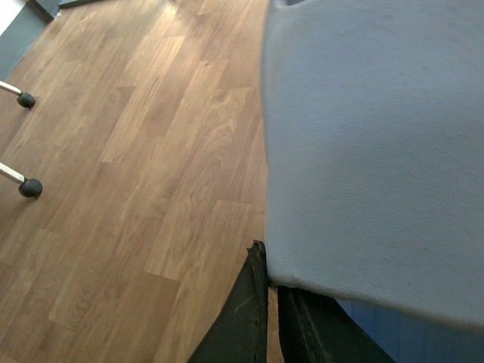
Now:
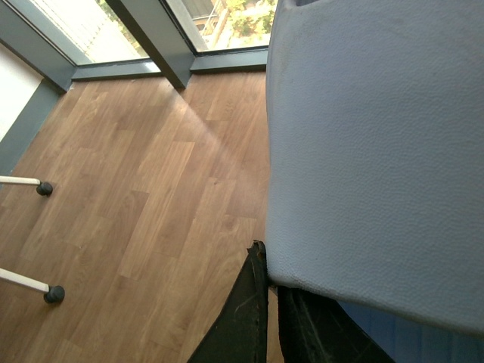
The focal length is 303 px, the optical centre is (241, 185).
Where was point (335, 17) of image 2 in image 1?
moved
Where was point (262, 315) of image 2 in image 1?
on the gripper
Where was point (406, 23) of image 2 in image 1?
moved
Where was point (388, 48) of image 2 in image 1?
moved
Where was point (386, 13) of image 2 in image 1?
moved
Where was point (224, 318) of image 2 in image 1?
on the gripper
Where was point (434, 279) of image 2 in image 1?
on the gripper
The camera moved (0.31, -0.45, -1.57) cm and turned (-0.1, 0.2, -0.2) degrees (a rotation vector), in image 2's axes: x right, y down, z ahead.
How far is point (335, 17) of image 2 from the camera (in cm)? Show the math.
In image 1: it moved, so can't triangulate
Depth ≈ 7.4 cm
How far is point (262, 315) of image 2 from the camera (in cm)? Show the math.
In image 1: it moves with the camera, so can't triangulate
Depth ≈ 6.5 cm
